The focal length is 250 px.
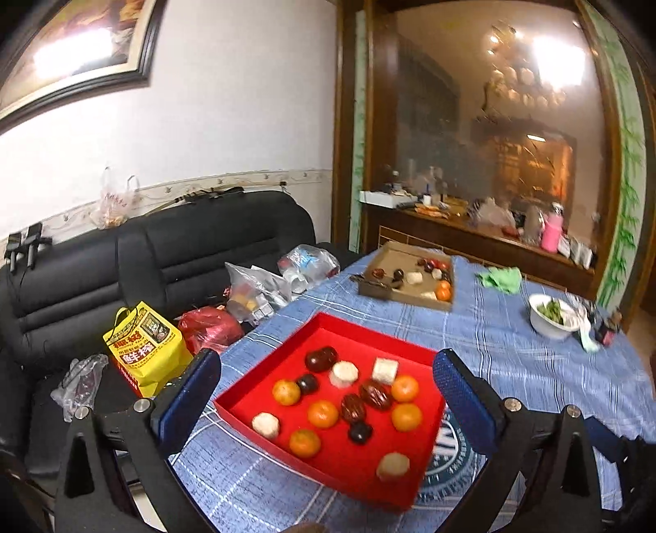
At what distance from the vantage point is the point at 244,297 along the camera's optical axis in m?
0.95

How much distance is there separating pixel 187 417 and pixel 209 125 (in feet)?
4.72

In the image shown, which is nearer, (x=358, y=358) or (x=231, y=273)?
(x=358, y=358)

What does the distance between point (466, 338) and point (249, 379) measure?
0.38m

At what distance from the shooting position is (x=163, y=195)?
1.01 m

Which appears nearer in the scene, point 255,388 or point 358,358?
point 255,388

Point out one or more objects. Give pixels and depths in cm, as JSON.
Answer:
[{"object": "red tray", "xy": [371, 332], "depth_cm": 37.8}, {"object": "brown cardboard tray", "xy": [379, 289], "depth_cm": 49.9}, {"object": "mandarin", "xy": [443, 292], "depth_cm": 50.4}]

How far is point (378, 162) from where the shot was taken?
126.8 cm

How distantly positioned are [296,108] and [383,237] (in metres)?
1.02

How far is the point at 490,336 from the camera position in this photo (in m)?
0.40

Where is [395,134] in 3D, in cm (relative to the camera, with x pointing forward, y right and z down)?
(125.6, 39.2, -81.9)

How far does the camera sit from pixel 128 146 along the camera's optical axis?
31.66 inches

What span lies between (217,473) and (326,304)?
368 mm

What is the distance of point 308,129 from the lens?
58.53 inches

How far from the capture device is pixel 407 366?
347 mm

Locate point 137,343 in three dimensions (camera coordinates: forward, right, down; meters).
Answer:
(0.624, -0.612, 0.217)

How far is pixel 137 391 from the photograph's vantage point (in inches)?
21.55

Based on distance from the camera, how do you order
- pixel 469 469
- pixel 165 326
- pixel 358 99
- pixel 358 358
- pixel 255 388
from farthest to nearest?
pixel 358 99
pixel 165 326
pixel 358 358
pixel 255 388
pixel 469 469
